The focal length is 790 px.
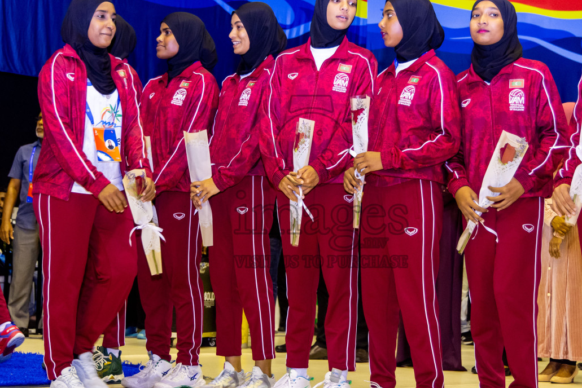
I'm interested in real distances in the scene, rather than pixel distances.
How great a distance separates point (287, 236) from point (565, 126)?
1328 millimetres

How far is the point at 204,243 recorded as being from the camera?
4.05m

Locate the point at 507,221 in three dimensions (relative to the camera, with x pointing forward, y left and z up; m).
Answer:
(3.17, -0.88, -0.11)

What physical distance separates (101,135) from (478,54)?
1794mm

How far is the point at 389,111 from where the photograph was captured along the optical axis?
11.4 ft

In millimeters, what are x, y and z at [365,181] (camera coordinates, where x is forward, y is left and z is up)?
(3482, -332, 57)

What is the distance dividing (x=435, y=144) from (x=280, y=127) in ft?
2.64

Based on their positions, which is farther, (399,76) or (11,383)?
(11,383)

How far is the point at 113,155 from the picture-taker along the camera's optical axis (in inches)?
150

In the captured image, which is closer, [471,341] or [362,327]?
[362,327]

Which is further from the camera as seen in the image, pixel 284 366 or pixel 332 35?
pixel 284 366

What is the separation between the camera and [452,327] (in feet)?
17.9

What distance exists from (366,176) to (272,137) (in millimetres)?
513

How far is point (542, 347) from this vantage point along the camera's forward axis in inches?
209

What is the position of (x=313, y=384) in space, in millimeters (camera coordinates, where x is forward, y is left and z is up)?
(4481, -129, -1086)

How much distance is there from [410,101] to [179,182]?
1389 mm

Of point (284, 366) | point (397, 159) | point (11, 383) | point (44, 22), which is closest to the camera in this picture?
point (397, 159)

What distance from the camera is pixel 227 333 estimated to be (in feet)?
13.3

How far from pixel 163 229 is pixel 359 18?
509 centimetres

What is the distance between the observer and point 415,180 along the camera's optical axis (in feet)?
10.9

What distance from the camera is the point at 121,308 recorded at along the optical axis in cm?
414

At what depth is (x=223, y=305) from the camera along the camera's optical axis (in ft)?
13.2

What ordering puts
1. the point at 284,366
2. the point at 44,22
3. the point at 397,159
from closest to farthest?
1. the point at 397,159
2. the point at 284,366
3. the point at 44,22
